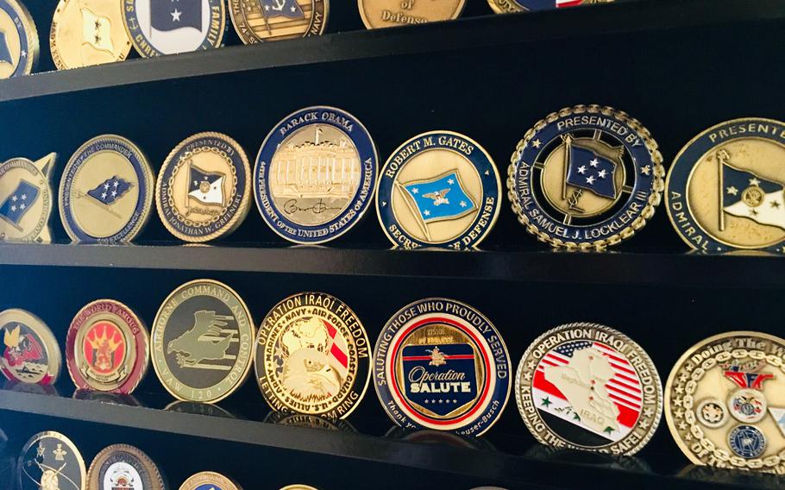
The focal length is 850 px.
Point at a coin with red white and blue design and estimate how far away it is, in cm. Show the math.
Position in the image: (442, 368)
Edge pixels: (387, 323), (499, 413)
Size in pixels = sqrt((499 - 387)**2 + (413 - 323)**2) = 144 px
Actual size ~ 4.4 cm
Depth = focal length * actual size / size in pixels = 850 * 4.4 / 144 = 26.0 cm
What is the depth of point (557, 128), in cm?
24.8
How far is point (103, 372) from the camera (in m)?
0.297
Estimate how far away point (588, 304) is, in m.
0.264
